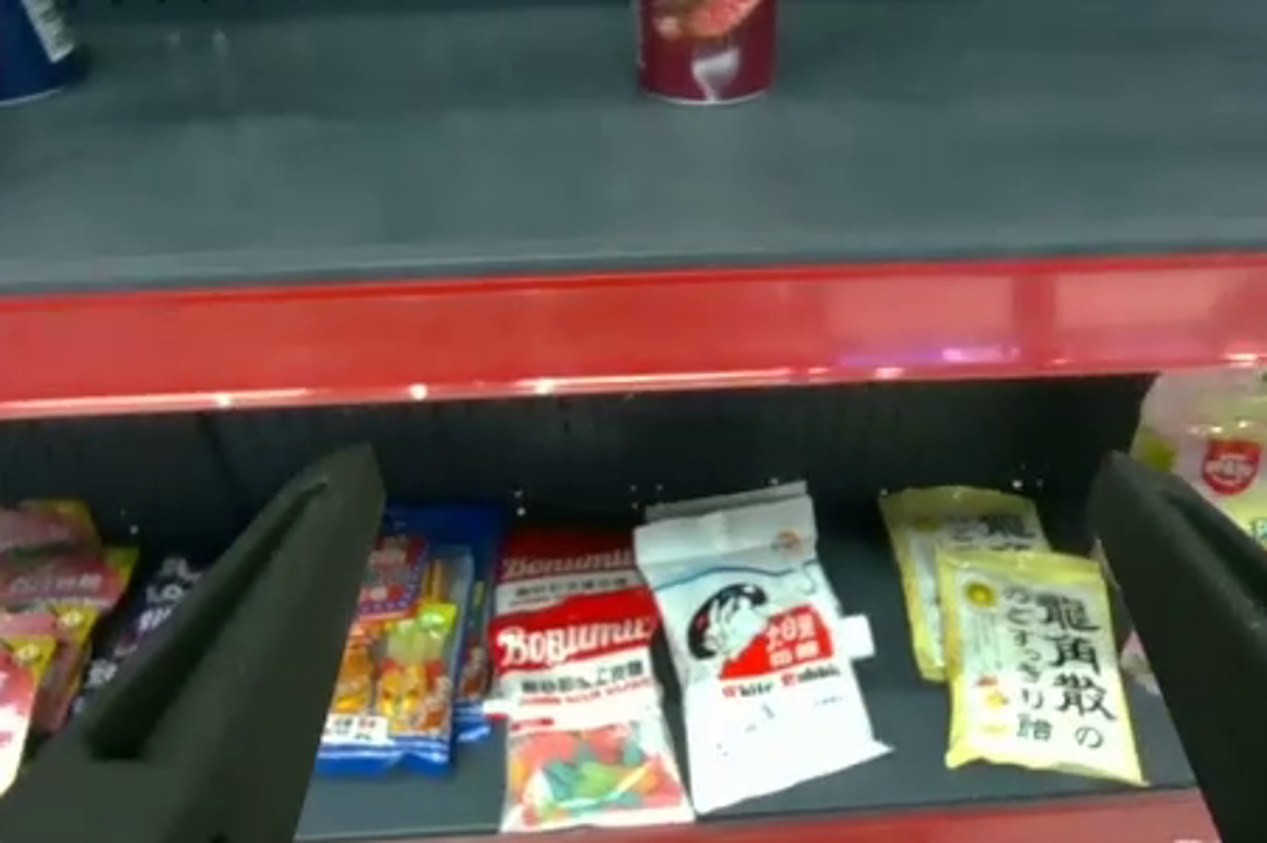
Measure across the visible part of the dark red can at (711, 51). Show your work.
Physical size ≈ 6.1 cm
Opposite edges: (639, 51), (773, 51)
Size in the image = 773 - 639 = 134 px
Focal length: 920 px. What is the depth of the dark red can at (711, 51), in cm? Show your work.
Depth = focal length · physical size / size in the image = 920 · 6.1 / 134 = 41.9 cm
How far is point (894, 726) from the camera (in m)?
0.66
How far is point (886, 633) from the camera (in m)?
0.71
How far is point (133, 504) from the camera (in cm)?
77.1
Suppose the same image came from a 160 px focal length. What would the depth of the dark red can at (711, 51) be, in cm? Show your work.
Depth = focal length · physical size / size in the image = 160 · 6.1 / 134 = 7.3 cm
